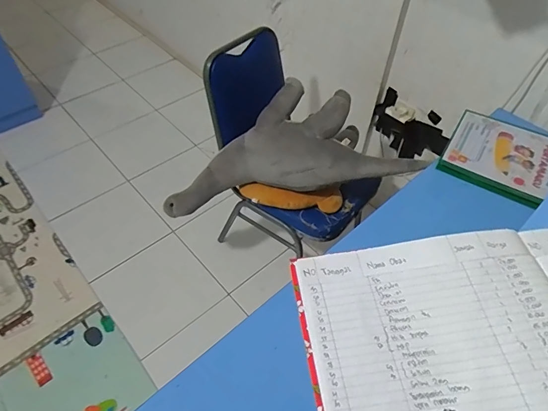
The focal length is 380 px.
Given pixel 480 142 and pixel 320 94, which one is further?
pixel 320 94

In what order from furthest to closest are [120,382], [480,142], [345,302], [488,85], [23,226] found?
[23,226]
[120,382]
[488,85]
[480,142]
[345,302]

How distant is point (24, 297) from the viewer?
1.61 m

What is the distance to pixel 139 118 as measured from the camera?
240.3 cm

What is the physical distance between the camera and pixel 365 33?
1.34 m

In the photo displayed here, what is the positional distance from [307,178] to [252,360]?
1.872 feet

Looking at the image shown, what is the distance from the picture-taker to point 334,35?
1454mm

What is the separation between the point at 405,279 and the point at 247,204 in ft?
3.41

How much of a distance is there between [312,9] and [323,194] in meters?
0.78

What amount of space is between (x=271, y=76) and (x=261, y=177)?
39.2cm

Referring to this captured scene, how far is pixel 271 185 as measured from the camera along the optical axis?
115.7 centimetres

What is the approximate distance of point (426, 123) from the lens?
134.3 cm

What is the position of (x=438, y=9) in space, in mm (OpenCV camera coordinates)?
(495, -589, 1151)

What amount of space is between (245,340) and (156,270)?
3.983 ft

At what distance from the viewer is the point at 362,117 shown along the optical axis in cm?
150.6

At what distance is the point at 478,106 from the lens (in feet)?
3.87

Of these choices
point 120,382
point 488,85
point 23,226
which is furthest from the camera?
point 23,226

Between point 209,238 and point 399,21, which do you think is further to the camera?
point 209,238

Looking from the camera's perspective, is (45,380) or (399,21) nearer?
(399,21)

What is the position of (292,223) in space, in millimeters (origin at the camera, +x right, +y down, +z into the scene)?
(58, 56, 1226)

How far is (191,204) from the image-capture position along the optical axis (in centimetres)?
120.4

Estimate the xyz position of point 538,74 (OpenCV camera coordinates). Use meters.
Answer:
(0.698, -0.345, 1.010)

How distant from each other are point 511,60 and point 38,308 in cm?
189.3
